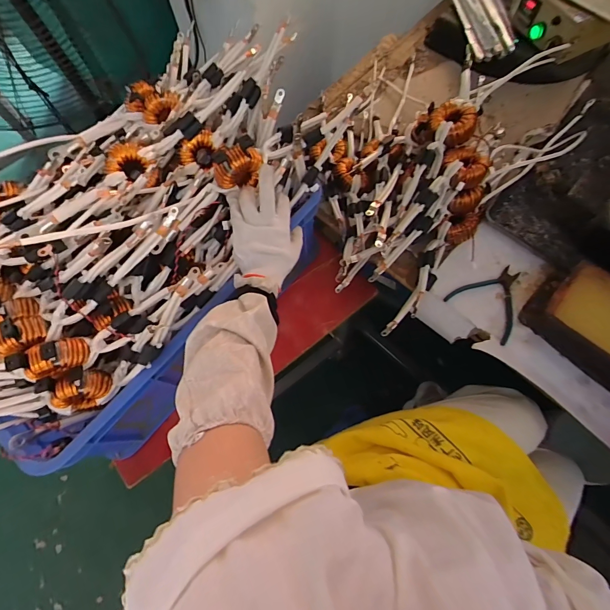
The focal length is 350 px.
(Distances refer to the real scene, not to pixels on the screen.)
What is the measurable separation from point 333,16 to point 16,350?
143.6 centimetres

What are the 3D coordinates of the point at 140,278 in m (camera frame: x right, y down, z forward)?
(-0.255, -0.042, 0.538)

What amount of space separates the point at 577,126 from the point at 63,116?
1.43m

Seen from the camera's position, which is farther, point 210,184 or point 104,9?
point 104,9

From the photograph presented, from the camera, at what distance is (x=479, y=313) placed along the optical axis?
2.065 ft

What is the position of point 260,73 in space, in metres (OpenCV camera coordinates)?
(-0.070, -0.363, 0.545)

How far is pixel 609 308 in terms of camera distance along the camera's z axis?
59.4 cm

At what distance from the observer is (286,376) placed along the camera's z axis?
4.064 feet

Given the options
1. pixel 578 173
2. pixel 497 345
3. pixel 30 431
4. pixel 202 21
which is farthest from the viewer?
pixel 202 21

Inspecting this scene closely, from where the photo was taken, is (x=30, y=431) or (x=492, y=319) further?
(x=492, y=319)

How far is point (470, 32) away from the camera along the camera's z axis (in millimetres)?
803

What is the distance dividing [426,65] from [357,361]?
108.1 centimetres

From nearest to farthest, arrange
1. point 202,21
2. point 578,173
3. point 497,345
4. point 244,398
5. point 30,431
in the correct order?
1. point 244,398
2. point 30,431
3. point 497,345
4. point 578,173
5. point 202,21

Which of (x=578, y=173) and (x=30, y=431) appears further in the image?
(x=578, y=173)

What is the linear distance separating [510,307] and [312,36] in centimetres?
131.2

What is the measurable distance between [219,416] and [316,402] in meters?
1.65

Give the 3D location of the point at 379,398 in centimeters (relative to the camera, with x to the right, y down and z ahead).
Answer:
(32.8, 41.2, 153.4)

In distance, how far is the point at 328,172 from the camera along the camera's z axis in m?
0.74

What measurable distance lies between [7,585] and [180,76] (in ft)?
5.80

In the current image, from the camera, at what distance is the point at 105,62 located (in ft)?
5.03

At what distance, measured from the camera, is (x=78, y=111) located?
1126mm

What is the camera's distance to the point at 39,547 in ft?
4.10

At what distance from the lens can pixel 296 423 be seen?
196.2 cm
